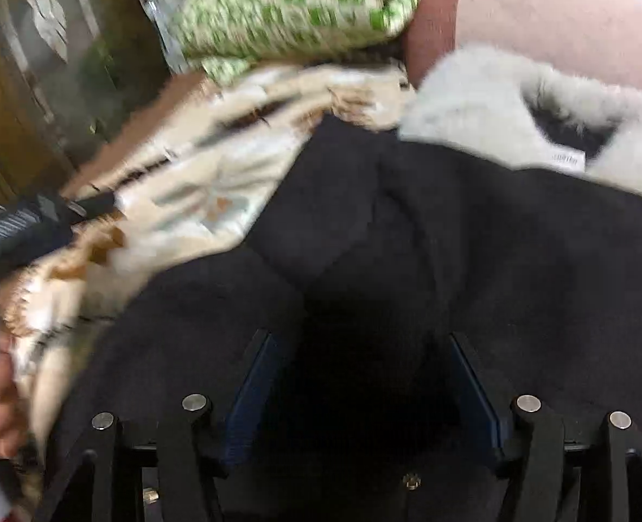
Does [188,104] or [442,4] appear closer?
[442,4]

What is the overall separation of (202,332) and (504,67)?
0.362 m

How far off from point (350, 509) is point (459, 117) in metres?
0.288

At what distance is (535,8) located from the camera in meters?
0.294

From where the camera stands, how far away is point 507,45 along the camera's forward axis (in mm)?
338

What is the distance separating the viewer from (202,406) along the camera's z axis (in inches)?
2.90

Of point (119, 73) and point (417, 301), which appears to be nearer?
point (417, 301)

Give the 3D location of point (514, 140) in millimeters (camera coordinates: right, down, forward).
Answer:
(154, -97, 224)

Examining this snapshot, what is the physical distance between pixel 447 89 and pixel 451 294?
22.0 cm

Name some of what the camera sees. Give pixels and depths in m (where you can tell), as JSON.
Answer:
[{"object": "white fur collar", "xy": [474, 108], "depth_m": 0.245}, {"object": "black coat", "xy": [528, 265]}]

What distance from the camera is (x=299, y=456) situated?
149mm

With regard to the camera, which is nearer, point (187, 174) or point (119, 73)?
point (187, 174)

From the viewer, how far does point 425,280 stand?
162 millimetres

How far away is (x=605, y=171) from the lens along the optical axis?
19.3 centimetres

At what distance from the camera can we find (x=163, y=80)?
0.907 meters

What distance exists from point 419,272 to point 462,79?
22.3cm

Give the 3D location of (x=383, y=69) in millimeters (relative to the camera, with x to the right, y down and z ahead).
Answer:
(95, -313, 475)

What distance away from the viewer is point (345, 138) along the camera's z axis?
0.878 feet
